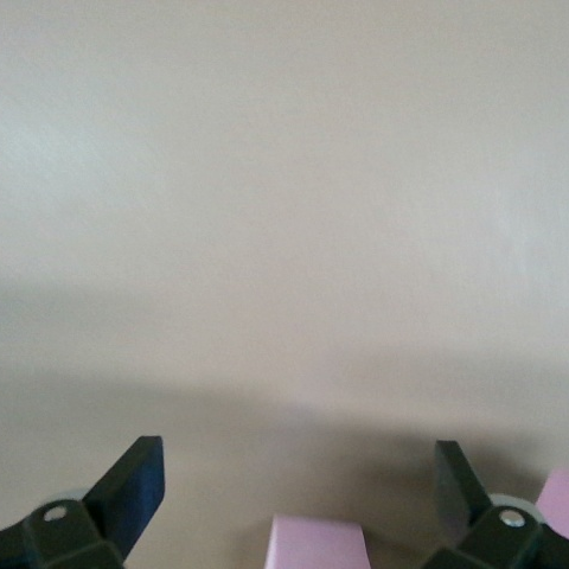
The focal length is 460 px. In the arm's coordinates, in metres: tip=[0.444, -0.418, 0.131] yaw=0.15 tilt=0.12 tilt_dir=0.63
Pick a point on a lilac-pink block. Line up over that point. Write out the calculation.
Lilac-pink block: pixel (302, 542)
Where the gripper would land: (291, 378)
Error right in the image ~ 0.004 m
Error up in the image ~ -0.101 m
Image right, in the arm's axes = (cos(yaw), sin(yaw)) = (cos(0.15), sin(0.15)) = (0.989, 0.149)
Image up, in the arm's axes = (-sin(yaw), cos(yaw)) = (-0.149, 0.989)
Move = error right * image right + error up * image up = 0.004 * (0.989, 0.149) + (-0.101) * (-0.149, 0.989) = (0.019, -0.099) m
New position = tip + move = (0.444, -0.418) + (0.019, -0.099) = (0.463, -0.517) m
Distance to move = sqrt(0.019**2 + (-0.099)**2) = 0.101 m
Lined up already (within 0.02 m)? 0.101 >= 0.02, so no
